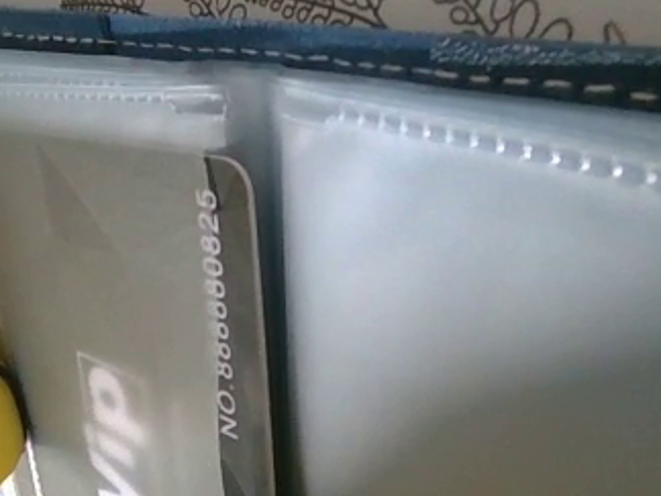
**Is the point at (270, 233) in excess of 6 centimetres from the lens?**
yes

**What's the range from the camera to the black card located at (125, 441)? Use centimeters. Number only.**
10.0

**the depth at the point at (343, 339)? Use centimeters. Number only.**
7.8

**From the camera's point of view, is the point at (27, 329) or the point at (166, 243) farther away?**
point at (27, 329)

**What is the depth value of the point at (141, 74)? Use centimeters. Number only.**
8.5

